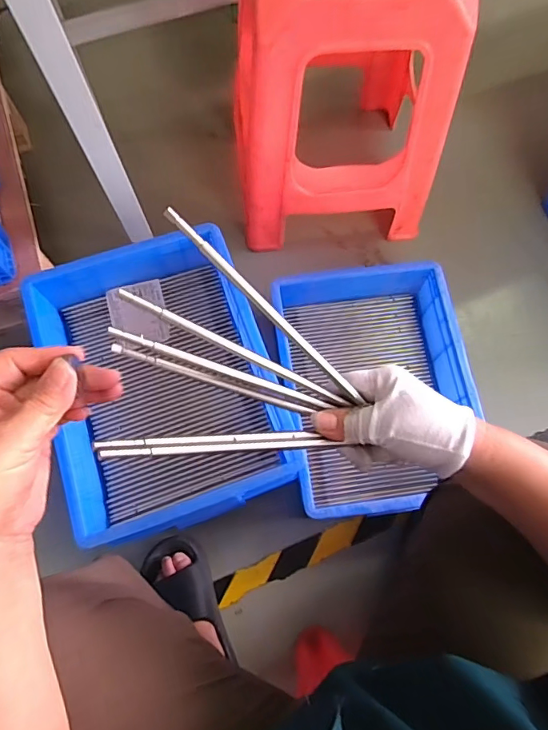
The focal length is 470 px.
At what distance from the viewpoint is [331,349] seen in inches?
34.00

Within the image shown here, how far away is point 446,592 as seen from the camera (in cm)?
43.7

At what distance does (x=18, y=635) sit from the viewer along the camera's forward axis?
0.935 ft

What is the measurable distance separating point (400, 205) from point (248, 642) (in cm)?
78.6

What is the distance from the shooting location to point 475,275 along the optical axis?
1.055 meters

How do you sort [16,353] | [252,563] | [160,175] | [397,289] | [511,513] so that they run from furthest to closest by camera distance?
[160,175] > [397,289] > [252,563] > [511,513] > [16,353]

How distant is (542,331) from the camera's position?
91.7 centimetres

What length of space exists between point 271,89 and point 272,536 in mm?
667

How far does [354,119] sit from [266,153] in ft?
1.488

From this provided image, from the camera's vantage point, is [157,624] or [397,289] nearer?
[157,624]

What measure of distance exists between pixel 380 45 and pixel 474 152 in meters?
0.614

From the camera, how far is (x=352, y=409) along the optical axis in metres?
0.348

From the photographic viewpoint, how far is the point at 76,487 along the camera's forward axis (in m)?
0.606

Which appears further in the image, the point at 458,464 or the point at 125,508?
the point at 125,508

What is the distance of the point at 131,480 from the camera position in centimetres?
69.6

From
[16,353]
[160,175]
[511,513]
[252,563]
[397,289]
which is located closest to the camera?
[16,353]

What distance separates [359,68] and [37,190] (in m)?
0.751

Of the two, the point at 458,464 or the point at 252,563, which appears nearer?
the point at 458,464

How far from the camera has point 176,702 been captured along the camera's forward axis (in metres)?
0.379

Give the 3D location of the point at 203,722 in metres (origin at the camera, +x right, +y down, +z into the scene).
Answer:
(-0.059, 0.301, 0.388)

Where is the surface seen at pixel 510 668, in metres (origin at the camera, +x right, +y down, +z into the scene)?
(0.199, 0.257, 0.386)

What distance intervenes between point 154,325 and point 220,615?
471 millimetres

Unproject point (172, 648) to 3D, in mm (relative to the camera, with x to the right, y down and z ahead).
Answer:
(-86, 242, 395)
